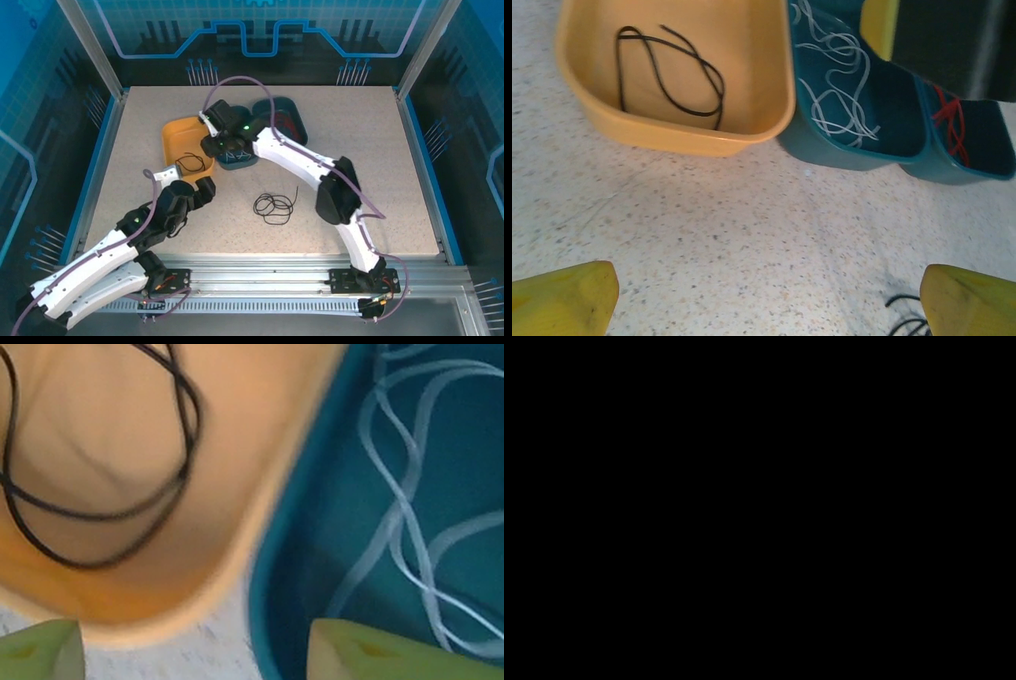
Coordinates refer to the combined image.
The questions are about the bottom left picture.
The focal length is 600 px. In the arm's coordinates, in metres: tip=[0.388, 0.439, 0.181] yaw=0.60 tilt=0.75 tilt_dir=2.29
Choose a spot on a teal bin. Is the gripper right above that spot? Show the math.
Teal bin: at (299, 562)
Spot straight below the gripper: (239, 619)
Offset right in the picture ~ 0.026 m
Offset up in the picture ~ 0.024 m
Picture right, in the arm's axes = (cos(yaw), sin(yaw)) = (cos(0.60), sin(0.60)) = (0.825, 0.565)
Picture up, in the arm's axes = (-sin(yaw), cos(yaw)) = (-0.565, 0.825)
Move = offset right * picture right + offset up * picture up = 0.026 * (0.825, 0.565) + 0.024 * (-0.565, 0.825) = (0.008, 0.034) m
Target = tip + move = (0.388, 0.439) + (0.008, 0.034) = (0.396, 0.473) m
Distance to move = sqrt(0.008**2 + 0.034**2) = 0.035 m
Lined up (within 0.02 m)? 0.035 >= 0.02, so no
